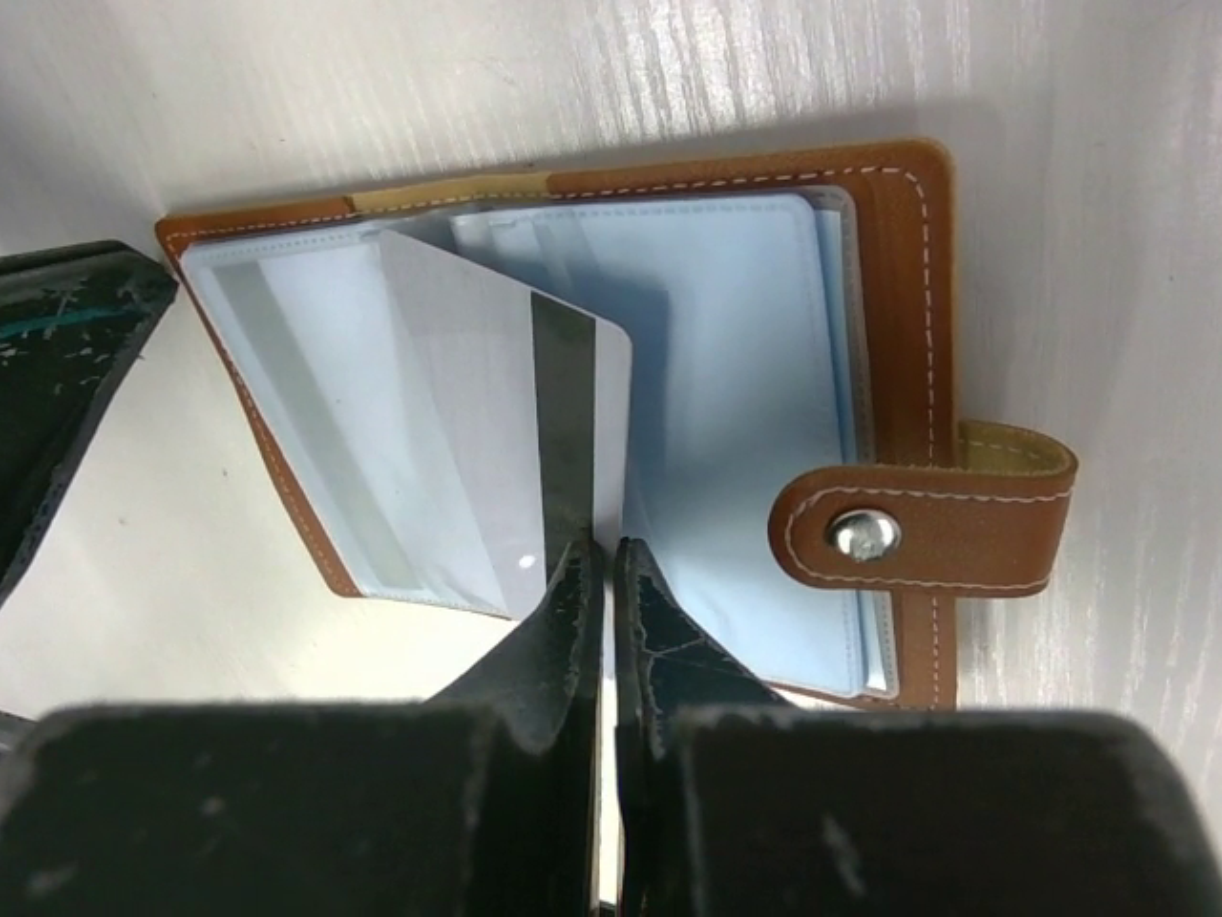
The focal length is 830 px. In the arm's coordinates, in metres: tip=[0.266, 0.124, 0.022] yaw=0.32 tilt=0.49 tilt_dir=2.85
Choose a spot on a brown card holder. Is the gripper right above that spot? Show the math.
Brown card holder: pixel (969, 478)
Going straight down, the gripper lands at: (630, 522)
Offset right in the picture ~ 0.054 m
Offset up in the picture ~ 0.033 m
Picture right, in the arm's axes = (cos(yaw), sin(yaw)) = (cos(0.32), sin(0.32)) = (0.949, 0.315)
Picture up, in the arm's axes = (-sin(yaw), cos(yaw)) = (-0.315, 0.949)
Move = offset right * picture right + offset up * picture up = 0.054 * (0.949, 0.315) + 0.033 * (-0.315, 0.949) = (0.041, 0.048) m
Target = tip + move = (0.266, 0.124) + (0.041, 0.048) = (0.307, 0.172) m
Length of the move = sqrt(0.041**2 + 0.048**2) = 0.063 m
Lined up (within 0.02 m)? 0.063 >= 0.02, so no
